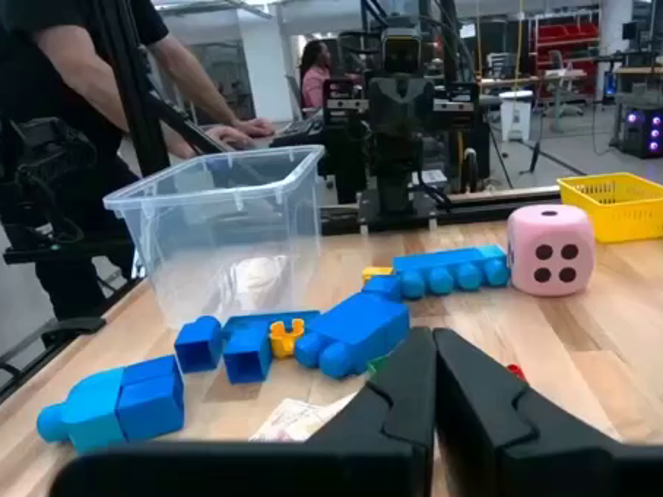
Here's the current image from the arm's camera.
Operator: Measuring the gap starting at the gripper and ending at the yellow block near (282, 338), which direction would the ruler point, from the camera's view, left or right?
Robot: Left.
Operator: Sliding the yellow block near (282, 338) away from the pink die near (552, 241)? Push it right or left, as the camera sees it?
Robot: Left.
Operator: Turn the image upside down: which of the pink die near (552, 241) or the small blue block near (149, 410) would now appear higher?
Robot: The small blue block.
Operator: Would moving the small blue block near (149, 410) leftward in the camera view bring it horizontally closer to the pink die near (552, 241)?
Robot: No.
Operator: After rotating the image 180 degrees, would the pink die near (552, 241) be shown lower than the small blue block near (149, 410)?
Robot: Yes.
